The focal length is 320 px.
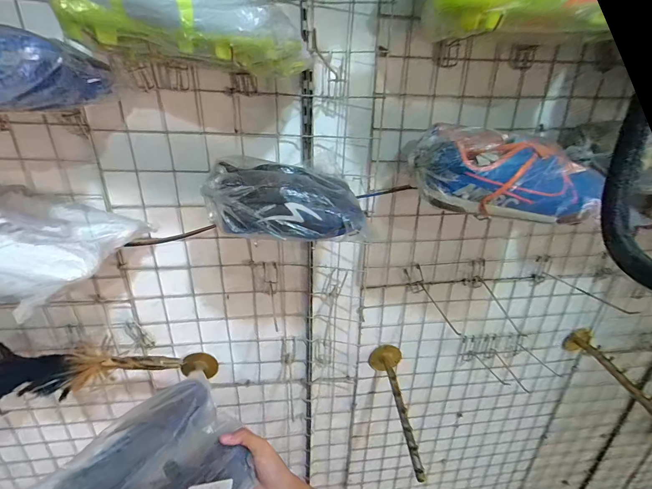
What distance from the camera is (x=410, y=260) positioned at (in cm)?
63.9

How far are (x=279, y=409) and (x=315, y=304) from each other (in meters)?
0.303

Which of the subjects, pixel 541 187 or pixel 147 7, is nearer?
pixel 147 7

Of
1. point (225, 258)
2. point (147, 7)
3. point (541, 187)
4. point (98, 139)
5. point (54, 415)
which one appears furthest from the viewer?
point (54, 415)

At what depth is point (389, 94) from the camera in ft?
1.659

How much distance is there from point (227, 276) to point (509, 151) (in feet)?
1.637

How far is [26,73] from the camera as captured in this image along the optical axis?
0.950 ft

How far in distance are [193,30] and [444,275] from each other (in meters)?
0.583

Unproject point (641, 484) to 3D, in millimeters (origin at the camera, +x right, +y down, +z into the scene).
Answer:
(1113, 848, 1130)

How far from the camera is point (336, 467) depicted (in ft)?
2.892

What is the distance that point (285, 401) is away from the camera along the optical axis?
0.754m

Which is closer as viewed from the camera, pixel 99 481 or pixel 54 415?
pixel 99 481

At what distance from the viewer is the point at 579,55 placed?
455mm

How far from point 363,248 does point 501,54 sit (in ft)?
1.252

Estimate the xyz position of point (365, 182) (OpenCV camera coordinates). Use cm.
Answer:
(6.9, -10.7, 55.7)

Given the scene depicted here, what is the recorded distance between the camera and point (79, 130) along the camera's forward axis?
47.2 centimetres

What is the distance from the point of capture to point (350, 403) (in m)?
0.787

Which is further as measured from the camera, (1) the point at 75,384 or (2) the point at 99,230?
(1) the point at 75,384

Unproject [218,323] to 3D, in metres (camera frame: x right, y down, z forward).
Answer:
(-0.219, 0.161, 0.650)

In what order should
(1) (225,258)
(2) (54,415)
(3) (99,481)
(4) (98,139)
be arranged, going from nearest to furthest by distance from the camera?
(3) (99,481), (4) (98,139), (1) (225,258), (2) (54,415)

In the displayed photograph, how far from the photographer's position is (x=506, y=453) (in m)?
0.970

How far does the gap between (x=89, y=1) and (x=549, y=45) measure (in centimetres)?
61.7

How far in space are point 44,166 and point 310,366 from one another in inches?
23.84
